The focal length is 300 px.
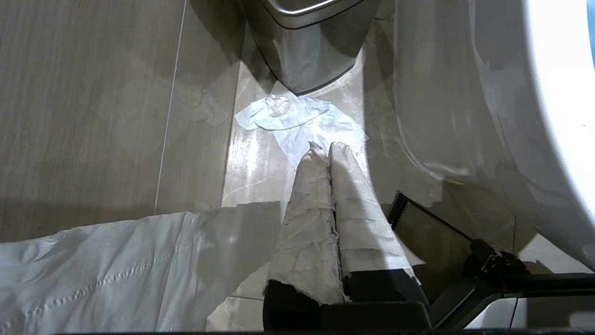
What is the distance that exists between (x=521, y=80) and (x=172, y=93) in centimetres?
34.9

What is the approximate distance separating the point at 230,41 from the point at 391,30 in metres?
0.354

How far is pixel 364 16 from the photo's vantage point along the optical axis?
0.428 m

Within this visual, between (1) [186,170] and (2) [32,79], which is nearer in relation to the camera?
(2) [32,79]

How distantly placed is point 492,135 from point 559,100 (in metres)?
0.075

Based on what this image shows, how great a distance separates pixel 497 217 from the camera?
62.5 cm

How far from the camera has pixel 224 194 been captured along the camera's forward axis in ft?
2.030

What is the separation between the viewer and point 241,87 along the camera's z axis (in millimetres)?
649

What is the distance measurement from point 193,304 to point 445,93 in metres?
0.450

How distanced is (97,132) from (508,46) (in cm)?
33.7

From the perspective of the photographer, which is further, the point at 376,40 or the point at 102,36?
the point at 376,40

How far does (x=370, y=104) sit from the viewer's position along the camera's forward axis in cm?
65.4

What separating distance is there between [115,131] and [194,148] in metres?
0.181

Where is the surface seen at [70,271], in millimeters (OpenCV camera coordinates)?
(-74, 33, 99)

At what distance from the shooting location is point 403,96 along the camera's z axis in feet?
2.051

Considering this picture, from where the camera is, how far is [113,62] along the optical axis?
0.845 ft

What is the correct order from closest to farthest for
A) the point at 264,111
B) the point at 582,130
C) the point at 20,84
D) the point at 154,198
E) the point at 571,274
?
the point at 20,84, the point at 582,130, the point at 154,198, the point at 571,274, the point at 264,111

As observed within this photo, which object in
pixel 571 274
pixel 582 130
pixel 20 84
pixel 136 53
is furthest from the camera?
pixel 571 274

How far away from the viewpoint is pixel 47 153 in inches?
7.98

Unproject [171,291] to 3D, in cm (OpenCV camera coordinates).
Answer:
(-7.5, 7.1, 18.0)

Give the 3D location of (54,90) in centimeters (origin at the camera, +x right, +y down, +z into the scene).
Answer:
(-16.3, -5.4, 20.3)

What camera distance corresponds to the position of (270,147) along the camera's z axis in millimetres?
641

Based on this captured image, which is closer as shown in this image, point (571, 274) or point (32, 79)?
point (32, 79)
